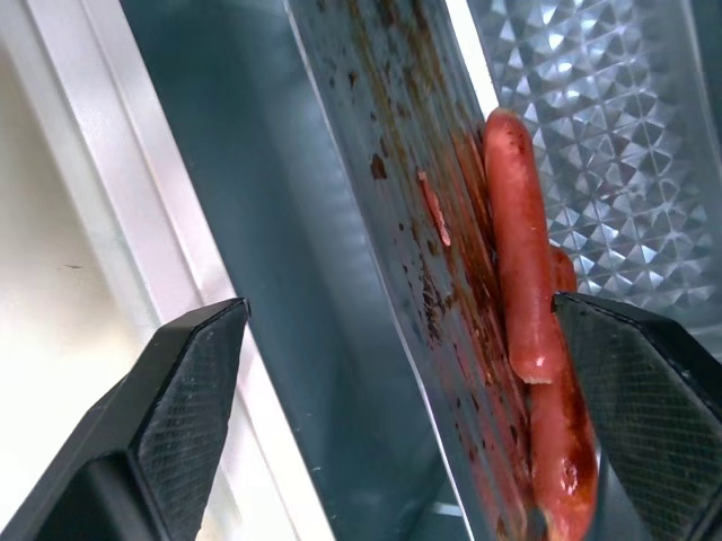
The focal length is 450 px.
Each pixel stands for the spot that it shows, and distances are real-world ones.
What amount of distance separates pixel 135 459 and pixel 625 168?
228 mm

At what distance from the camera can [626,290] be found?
219mm

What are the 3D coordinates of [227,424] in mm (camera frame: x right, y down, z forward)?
(-25, 30, 87)

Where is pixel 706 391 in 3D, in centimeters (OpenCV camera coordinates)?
(4.7, 1.6, 5.9)

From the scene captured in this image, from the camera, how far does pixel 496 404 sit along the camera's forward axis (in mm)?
121

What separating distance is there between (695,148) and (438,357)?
0.180m

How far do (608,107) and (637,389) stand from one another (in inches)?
7.01

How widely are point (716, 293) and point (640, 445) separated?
0.580ft

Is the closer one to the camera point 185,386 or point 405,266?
point 185,386

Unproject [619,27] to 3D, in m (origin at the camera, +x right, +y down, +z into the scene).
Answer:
(0.117, -0.108, 0.195)

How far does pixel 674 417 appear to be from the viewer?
0.214 feet

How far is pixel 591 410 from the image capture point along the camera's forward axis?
8.9 centimetres

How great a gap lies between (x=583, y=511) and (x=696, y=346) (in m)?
0.078

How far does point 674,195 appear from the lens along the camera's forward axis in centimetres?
20.2

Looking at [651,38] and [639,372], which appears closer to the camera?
[639,372]

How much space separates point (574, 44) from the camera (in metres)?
0.203

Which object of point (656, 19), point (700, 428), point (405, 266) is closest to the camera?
point (700, 428)

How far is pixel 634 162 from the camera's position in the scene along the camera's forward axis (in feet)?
0.673

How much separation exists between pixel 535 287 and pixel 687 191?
0.397 ft

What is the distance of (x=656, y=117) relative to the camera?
0.198 meters

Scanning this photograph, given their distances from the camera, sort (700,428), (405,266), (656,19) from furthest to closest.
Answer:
1. (656,19)
2. (405,266)
3. (700,428)

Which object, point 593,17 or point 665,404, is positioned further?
point 593,17

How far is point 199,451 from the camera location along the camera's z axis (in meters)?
0.072
